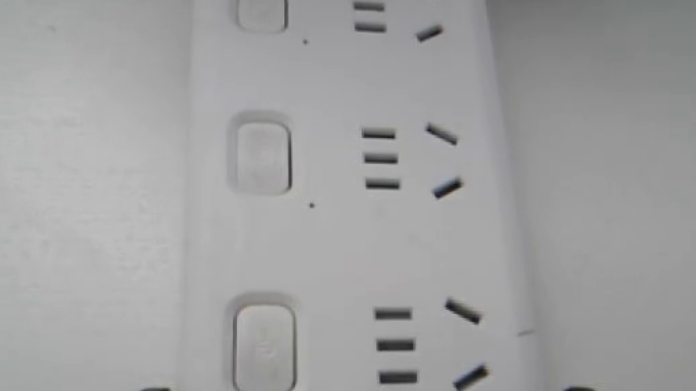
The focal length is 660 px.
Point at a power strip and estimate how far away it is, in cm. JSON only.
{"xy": [360, 384], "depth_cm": 11.8}
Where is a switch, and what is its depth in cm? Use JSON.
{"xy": [264, 364], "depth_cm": 11.8}
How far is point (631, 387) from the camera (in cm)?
16.2
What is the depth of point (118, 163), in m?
0.167
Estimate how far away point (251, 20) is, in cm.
14.5
